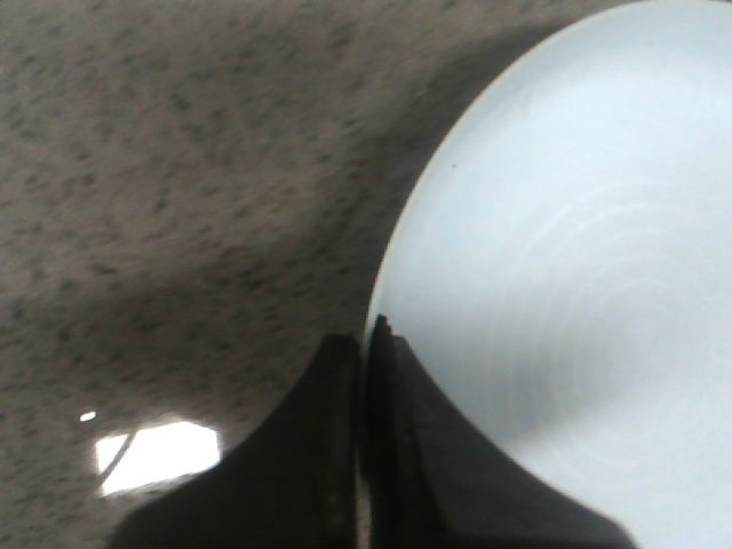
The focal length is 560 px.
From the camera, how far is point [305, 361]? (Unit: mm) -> Its depth is about 161 mm.
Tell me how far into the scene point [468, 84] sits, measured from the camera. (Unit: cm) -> 17.0 cm.
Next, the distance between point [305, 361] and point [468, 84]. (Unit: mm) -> That's roughly 96 mm.
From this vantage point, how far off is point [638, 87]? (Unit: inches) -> 5.8 in or so.
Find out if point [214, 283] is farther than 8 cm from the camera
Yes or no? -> Yes
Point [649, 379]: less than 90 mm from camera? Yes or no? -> No
